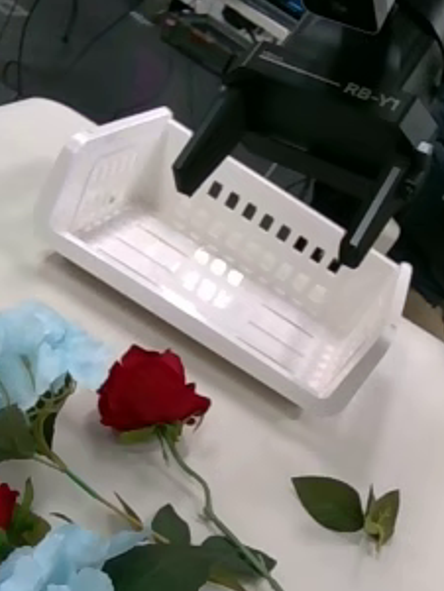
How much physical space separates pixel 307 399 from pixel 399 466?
13.1 cm

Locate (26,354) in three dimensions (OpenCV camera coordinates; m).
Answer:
(-0.125, 0.039, 0.500)

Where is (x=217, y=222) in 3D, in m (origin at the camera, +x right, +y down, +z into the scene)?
(-0.005, -0.088, 0.993)

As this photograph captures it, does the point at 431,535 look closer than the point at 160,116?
Yes

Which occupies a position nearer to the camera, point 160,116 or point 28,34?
point 160,116

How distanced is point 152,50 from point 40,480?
14.317 feet

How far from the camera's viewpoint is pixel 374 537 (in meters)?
0.67

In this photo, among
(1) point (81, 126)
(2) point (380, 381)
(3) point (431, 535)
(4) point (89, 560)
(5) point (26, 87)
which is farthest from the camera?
(5) point (26, 87)

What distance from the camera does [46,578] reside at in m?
0.37

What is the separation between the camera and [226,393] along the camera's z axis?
0.75 m

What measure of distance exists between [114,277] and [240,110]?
36.7cm

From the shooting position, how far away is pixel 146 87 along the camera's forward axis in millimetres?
4022

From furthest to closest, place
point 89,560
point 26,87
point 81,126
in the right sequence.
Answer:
point 26,87 > point 81,126 > point 89,560

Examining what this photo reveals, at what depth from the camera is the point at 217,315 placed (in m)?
0.86

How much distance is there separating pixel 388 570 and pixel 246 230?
48.6 centimetres

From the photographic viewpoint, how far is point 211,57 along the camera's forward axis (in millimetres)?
5056

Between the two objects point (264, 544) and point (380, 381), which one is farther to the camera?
point (380, 381)

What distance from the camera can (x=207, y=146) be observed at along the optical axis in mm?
429

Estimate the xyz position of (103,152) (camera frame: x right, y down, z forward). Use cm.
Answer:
(-12.3, -14.6, 84.1)

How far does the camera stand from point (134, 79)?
403.7 centimetres

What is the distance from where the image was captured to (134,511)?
0.56m

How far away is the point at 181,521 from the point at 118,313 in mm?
275

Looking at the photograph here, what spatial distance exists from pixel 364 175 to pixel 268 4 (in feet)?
9.99
